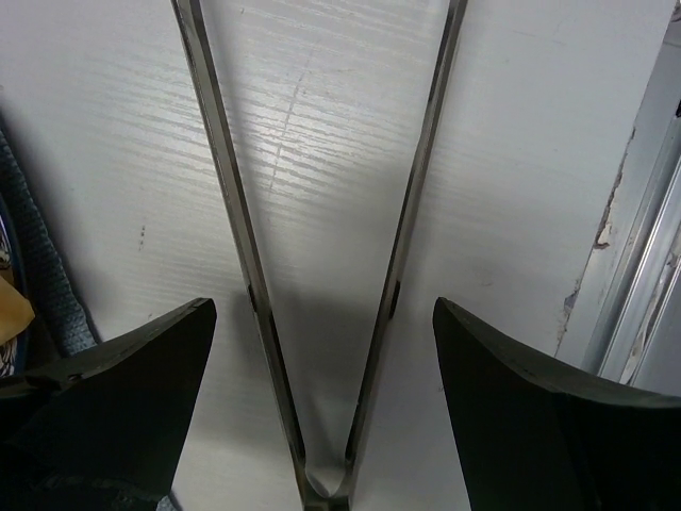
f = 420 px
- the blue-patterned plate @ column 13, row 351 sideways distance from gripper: 107 millimetres to the left
